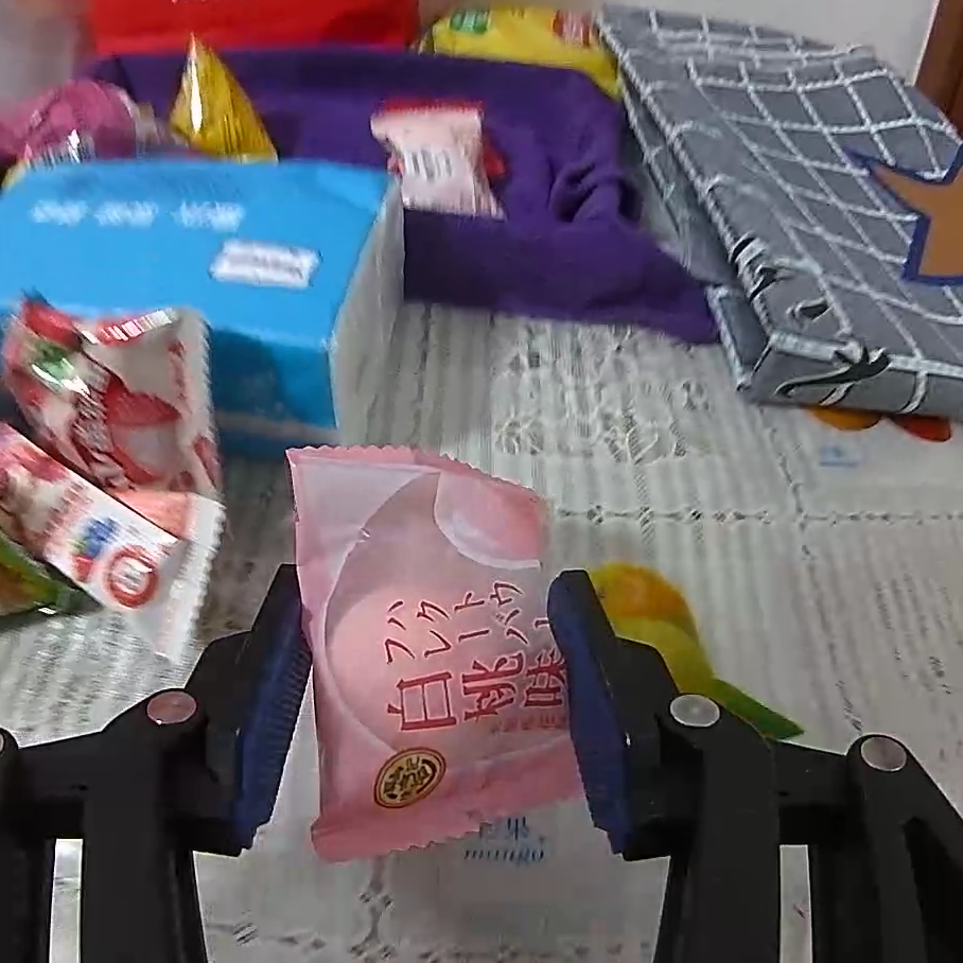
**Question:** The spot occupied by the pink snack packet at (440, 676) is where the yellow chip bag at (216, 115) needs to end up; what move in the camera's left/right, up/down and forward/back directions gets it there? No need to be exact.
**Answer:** Right by 11 cm, down by 19 cm, back by 20 cm.

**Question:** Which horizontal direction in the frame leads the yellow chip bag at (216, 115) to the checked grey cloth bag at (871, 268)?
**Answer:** Right.

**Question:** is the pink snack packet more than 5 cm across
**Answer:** No.

